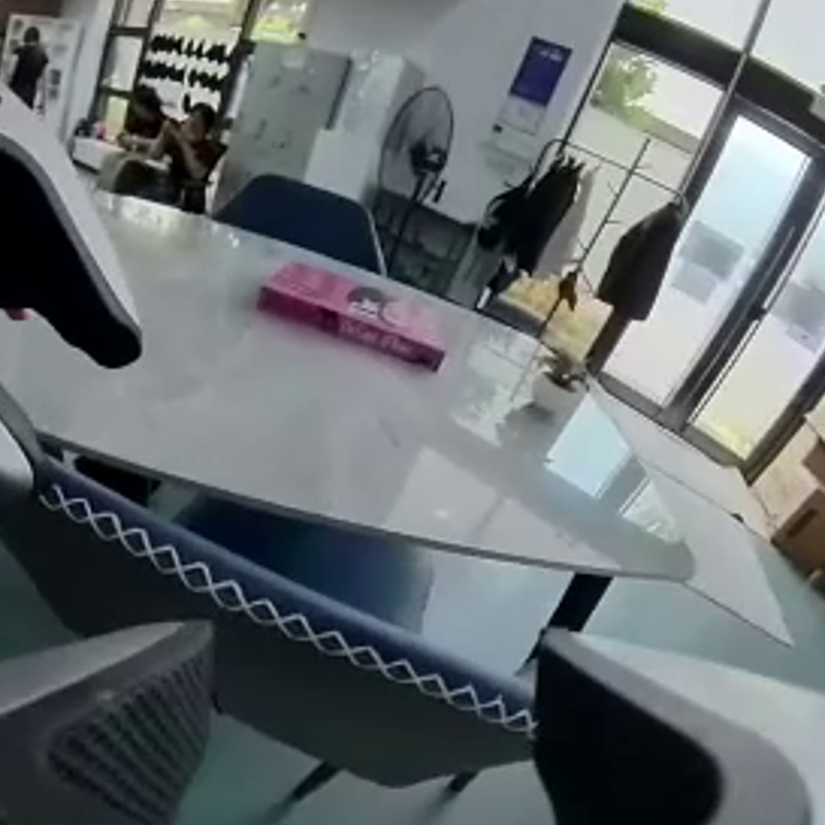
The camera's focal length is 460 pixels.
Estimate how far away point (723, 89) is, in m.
2.366
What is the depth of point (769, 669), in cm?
139.2
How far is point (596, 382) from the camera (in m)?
3.466
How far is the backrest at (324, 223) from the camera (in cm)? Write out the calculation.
Actual size ≈ 33.9 cm
Edges: (237, 194), (375, 240)
Apparent size = sqrt((375 - 237)^2 + (240 - 194)^2) = 145 px
Depth = focal length * actual size / apparent size = 460 * 33.9 / 145 = 107.5 cm
